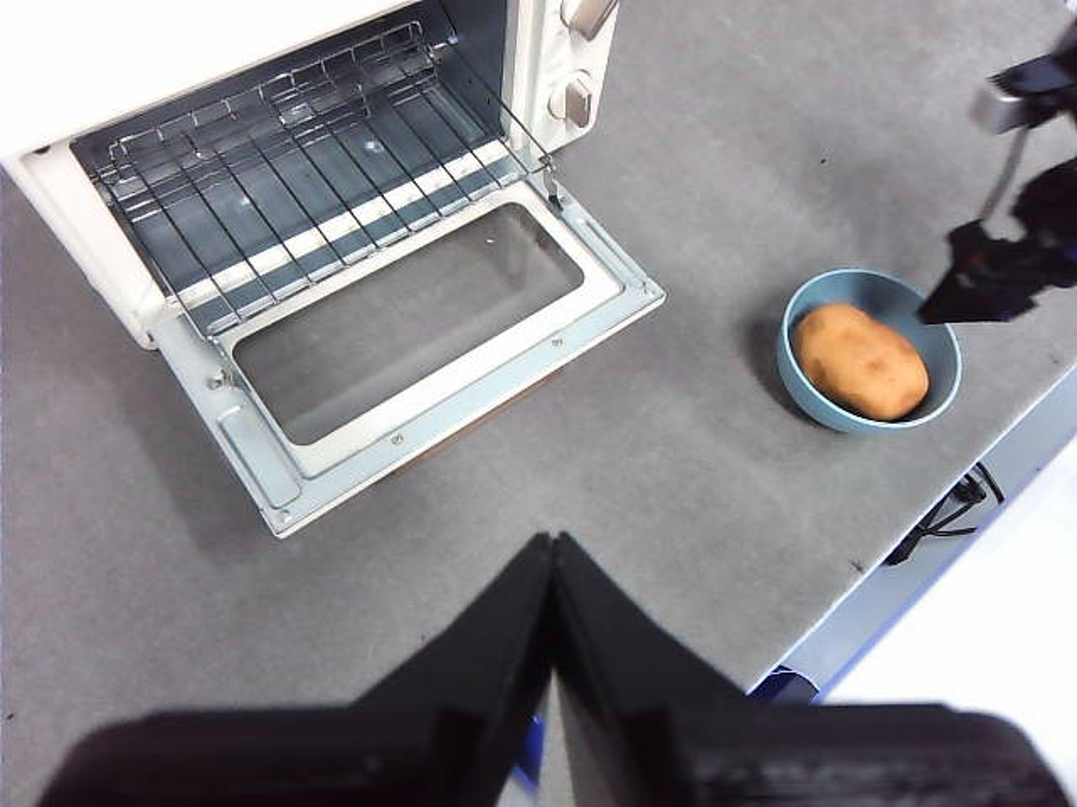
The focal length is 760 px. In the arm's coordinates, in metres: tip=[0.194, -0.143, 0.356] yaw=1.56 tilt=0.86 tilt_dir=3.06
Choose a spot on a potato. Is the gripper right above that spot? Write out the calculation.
Potato: pixel (854, 357)
Where the gripper would land: (506, 756)
Gap right in the image ≈ 0.222 m
Gap up in the image ≈ 0.235 m
Image right, in the arm's axes = (cos(yaw), sin(yaw)) = (cos(1.56), sin(1.56)) = (0.011, 1.000)
Image up, in the arm's axes = (-sin(yaw), cos(yaw)) = (-1.000, 0.011)
Move = gap right × image right + gap up × image up = 0.222 × (0.011, 1.000) + 0.235 × (-1.000, 0.011) = (-0.233, 0.225) m
Goal = tip + move = (0.194, -0.143) + (-0.233, 0.225) = (-0.039, 0.082) m
Distance to move = √((-0.233)² + 0.225²) = 0.324 m
Lined up (within 0.02 m)? 0.324 ≥ 0.02, so no
